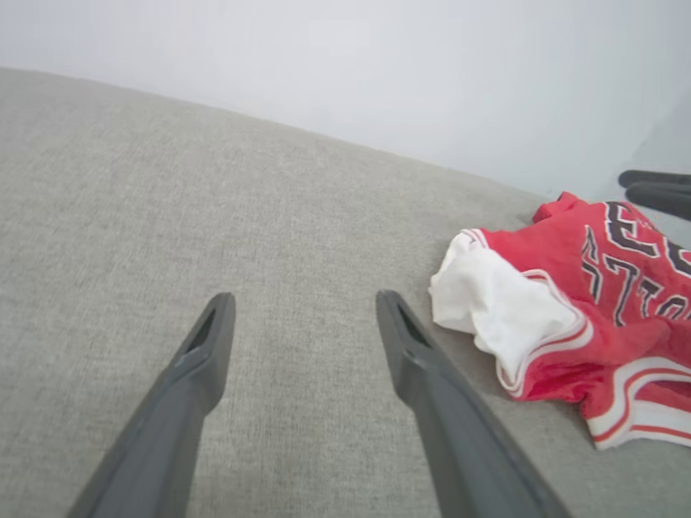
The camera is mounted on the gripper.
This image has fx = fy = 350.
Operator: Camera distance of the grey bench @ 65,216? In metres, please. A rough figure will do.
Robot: 0.18 m
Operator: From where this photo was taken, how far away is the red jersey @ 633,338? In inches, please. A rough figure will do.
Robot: 9 in
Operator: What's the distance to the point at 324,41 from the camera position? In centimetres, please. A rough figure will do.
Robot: 47 cm
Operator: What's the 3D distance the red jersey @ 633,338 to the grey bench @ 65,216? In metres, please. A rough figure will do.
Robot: 0.35 m
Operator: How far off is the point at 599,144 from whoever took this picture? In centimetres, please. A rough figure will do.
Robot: 68 cm
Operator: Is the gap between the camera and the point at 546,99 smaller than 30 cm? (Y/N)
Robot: N
